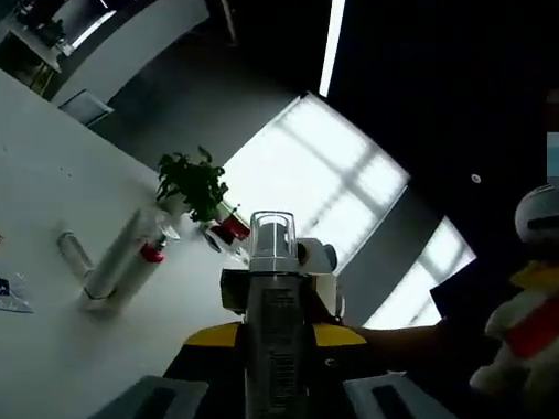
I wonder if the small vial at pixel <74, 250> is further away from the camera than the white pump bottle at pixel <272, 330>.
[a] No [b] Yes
[b]
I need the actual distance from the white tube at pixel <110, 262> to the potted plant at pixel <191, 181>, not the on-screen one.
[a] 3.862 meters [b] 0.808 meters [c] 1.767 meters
[b]
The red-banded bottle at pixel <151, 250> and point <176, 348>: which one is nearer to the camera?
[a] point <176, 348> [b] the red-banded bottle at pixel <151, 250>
[b]
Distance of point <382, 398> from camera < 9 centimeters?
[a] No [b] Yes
[b]
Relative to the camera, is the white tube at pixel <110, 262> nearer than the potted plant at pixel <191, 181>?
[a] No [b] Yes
[b]
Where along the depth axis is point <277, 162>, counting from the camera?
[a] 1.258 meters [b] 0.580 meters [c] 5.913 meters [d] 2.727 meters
[d]
